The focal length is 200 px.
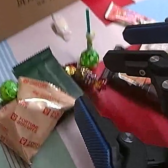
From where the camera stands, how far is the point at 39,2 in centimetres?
24.4

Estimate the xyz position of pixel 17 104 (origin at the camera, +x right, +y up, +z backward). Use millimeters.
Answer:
(-60, -20, -172)

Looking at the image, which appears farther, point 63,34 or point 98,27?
point 98,27

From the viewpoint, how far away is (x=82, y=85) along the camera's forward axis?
240 millimetres

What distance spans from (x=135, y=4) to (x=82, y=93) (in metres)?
0.214

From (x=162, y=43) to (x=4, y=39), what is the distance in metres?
0.202

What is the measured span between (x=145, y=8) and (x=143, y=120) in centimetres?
20.8

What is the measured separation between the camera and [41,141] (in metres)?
0.181

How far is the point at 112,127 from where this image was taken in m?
0.098

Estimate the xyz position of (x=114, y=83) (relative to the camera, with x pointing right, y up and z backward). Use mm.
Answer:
(39, -1, -242)

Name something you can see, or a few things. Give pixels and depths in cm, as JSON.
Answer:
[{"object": "dark green packet", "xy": [44, 68], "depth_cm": 23.1}, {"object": "small white wrapped sweet", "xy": [60, 25], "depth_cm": 26.8}, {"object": "tan biscuit bag", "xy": [34, 118], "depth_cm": 17.3}]

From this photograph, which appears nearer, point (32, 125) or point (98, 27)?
point (32, 125)

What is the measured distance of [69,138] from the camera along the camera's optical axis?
20.7 cm

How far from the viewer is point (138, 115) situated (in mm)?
234

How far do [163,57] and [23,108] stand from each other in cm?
12.5

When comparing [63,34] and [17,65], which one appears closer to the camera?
[17,65]

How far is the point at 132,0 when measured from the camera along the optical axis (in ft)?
1.116

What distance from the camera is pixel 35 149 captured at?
0.591 ft
